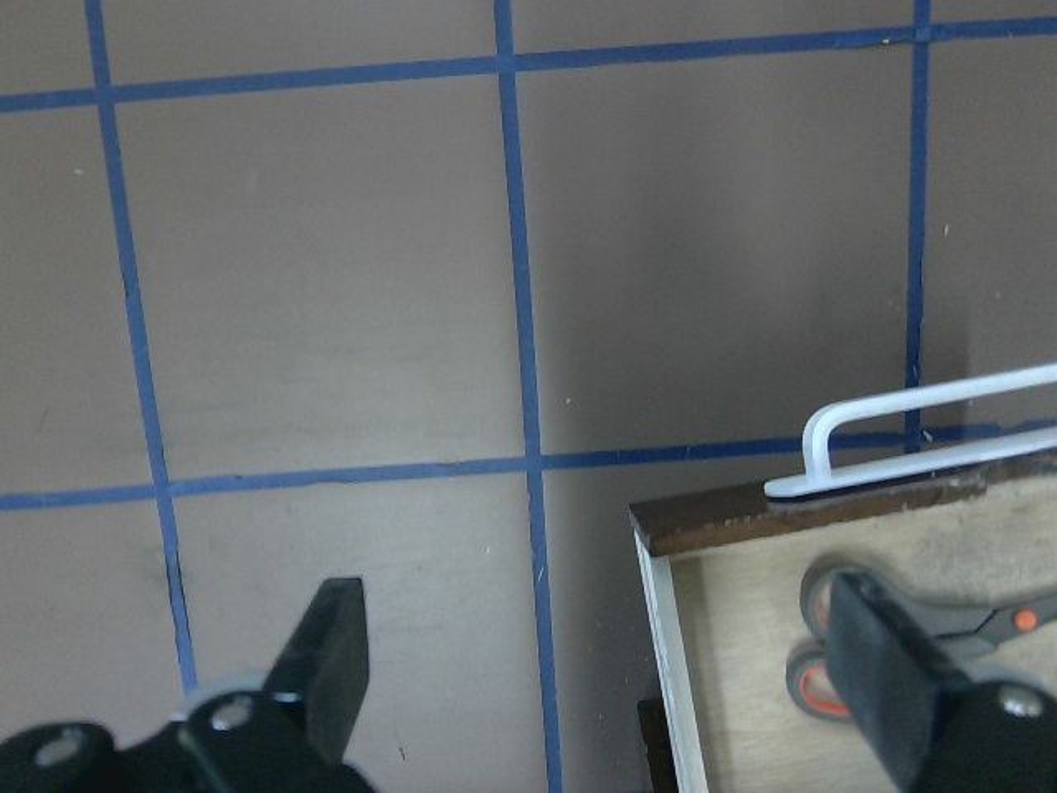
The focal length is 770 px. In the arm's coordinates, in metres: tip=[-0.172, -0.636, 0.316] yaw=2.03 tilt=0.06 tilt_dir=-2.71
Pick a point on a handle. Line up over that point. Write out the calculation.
Handle: at (820, 478)
Going straight down, the gripper lands at: (571, 381)
Error right in the image: about 0.107 m
Error up in the image: about -0.026 m
Image right, in the arm's axes = (cos(yaw), sin(yaw)) = (cos(2.03), sin(2.03)) = (-0.443, 0.896)
Image up, in the arm's axes = (-sin(yaw), cos(yaw)) = (-0.896, -0.443)
Move = error right * image right + error up * image up = 0.107 * (-0.443, 0.896) + (-0.026) * (-0.896, -0.443) = (-0.024, 0.107) m
Goal = tip + move = (-0.172, -0.636) + (-0.024, 0.107) = (-0.196, -0.529) m
Length of the move = sqrt((-0.024)^2 + 0.107^2) = 0.110 m
Lined up to begin with (within 0.02 m)? 0.110 >= 0.02, so no
